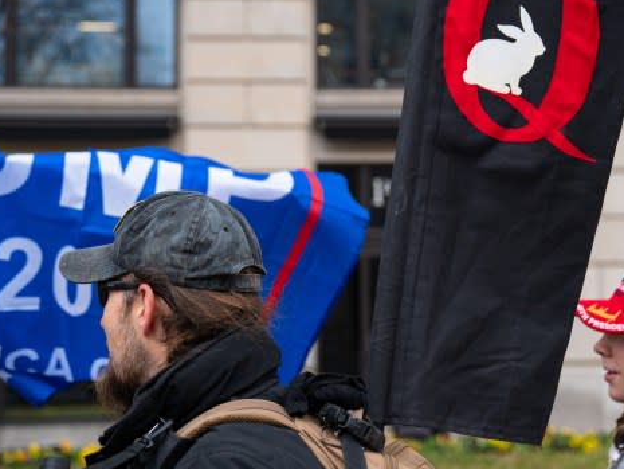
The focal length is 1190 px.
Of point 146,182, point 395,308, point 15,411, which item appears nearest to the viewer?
point 395,308

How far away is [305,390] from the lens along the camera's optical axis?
2400 millimetres

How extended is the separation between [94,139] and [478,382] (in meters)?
12.7

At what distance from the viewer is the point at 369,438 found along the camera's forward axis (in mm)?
2322

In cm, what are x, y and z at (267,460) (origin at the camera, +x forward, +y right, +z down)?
(210, -8, 40)

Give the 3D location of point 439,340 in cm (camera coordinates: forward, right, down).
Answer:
(268, 29, 24)

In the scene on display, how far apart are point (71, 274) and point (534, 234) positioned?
1.05 m

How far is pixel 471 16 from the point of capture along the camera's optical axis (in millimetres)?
2731

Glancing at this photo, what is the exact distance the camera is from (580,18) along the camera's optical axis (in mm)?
2742

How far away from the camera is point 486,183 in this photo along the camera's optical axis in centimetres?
274

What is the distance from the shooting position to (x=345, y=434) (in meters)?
2.33

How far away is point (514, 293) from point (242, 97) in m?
12.2

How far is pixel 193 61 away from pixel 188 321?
12.6 metres

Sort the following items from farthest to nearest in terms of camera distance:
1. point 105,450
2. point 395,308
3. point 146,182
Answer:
point 146,182, point 395,308, point 105,450

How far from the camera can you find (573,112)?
2.74 metres

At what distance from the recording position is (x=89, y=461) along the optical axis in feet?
7.44

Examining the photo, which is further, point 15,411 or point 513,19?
point 15,411

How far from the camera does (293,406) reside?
2.34 meters

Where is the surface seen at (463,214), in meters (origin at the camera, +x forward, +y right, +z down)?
(2.74, 0.35, -0.05)

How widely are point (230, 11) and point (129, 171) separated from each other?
1041cm

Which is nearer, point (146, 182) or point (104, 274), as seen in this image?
point (104, 274)

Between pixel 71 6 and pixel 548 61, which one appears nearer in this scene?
pixel 548 61

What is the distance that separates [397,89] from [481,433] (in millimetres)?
12907
